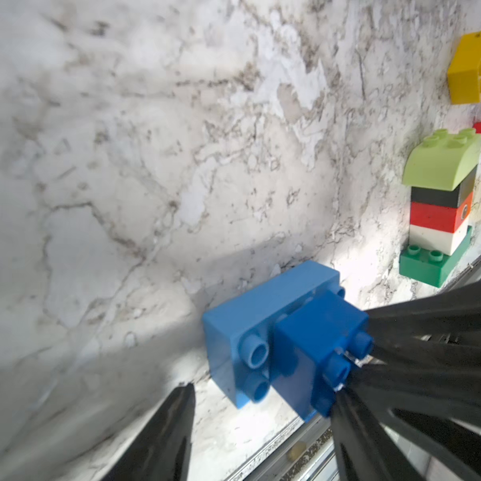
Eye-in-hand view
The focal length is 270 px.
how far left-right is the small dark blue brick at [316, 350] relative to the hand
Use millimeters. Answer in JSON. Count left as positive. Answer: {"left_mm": -18}
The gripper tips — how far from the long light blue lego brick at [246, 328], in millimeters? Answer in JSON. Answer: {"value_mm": 25}
